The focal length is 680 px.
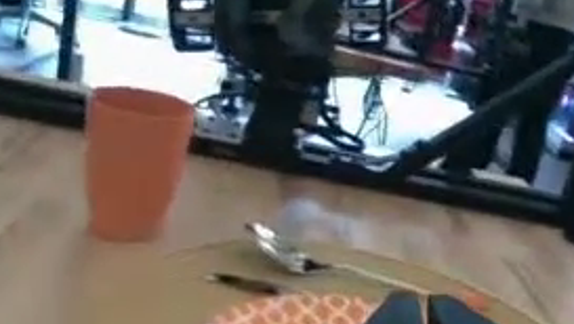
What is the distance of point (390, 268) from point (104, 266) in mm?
219

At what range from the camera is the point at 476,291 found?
535mm

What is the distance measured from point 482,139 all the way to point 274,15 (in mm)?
317

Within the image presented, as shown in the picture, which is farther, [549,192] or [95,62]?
[95,62]

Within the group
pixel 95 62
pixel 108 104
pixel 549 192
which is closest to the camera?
pixel 108 104

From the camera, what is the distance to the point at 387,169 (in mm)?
723

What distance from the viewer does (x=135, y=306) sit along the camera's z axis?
434 mm

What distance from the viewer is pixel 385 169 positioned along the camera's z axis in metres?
0.723

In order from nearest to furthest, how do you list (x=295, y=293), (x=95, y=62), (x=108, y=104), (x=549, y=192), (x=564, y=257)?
1. (x=295, y=293)
2. (x=108, y=104)
3. (x=564, y=257)
4. (x=549, y=192)
5. (x=95, y=62)

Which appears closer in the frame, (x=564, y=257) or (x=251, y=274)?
(x=251, y=274)

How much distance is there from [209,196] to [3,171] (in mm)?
169

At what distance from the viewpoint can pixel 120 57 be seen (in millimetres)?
3669

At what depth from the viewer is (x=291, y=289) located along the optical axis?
48.7 centimetres

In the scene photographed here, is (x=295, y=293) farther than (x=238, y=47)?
No

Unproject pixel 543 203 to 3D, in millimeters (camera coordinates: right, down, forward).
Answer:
(287, 45, 731)

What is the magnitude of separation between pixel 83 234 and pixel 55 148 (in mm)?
180

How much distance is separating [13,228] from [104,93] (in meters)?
0.118

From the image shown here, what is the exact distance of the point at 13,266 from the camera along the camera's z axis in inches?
18.06

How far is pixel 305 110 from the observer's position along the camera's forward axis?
0.730m

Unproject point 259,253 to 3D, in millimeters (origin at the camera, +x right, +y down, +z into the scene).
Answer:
(-20, 72, 534)

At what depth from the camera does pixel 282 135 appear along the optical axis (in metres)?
0.724

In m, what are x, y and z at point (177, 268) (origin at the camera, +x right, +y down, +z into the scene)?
(-0.075, 0.076, 0.490)

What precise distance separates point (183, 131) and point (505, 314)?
0.921ft
